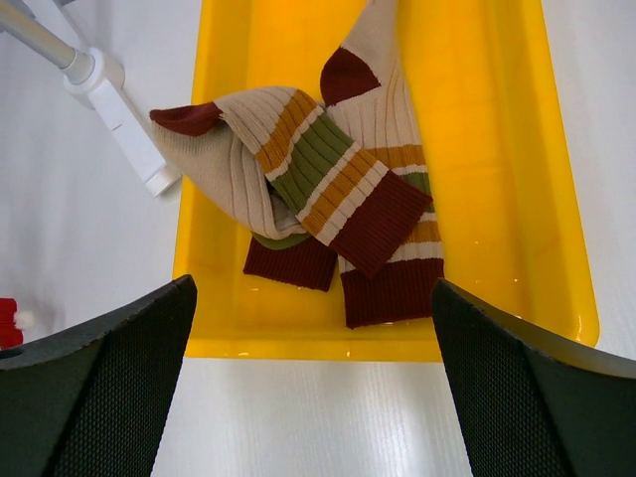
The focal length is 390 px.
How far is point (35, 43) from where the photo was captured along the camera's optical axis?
351 millimetres

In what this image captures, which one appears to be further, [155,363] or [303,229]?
[303,229]

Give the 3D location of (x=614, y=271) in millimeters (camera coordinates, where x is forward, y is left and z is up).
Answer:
(240, -184, -21)

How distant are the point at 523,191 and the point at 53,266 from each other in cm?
41.8

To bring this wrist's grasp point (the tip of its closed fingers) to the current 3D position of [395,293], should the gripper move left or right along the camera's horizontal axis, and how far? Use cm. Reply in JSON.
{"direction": "right", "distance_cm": 5.4}

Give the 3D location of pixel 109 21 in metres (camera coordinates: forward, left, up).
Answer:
(0.449, 0.245, 0.253)

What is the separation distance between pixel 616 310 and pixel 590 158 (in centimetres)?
10.2

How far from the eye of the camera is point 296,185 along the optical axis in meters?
0.26

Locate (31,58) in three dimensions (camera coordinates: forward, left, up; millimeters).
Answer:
(475, 356, 222)

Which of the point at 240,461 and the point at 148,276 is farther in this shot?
the point at 148,276

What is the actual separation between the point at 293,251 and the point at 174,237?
12.1 centimetres

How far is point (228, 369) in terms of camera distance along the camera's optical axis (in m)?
0.30

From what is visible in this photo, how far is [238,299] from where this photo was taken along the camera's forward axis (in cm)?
30.8

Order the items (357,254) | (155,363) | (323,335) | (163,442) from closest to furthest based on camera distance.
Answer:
(155,363)
(323,335)
(357,254)
(163,442)

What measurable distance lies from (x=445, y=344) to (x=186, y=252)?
188 millimetres

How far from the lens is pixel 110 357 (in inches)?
3.51

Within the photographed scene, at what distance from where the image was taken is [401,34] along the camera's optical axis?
32.6 cm

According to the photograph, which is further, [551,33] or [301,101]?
[551,33]

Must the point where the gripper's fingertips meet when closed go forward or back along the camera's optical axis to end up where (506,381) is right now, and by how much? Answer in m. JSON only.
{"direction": "back", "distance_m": 0.059}

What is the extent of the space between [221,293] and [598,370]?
260 millimetres

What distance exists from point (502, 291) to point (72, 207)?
40.1 centimetres

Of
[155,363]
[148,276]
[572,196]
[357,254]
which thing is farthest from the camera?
[148,276]

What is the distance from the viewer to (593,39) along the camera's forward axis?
11.04 inches

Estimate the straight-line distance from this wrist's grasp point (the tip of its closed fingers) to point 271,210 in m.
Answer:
0.12

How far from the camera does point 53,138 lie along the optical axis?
0.43 meters

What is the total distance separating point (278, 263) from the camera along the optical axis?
0.30 metres

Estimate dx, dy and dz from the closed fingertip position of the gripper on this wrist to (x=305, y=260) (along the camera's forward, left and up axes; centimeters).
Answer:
(14.1, 0.8, 0.1)
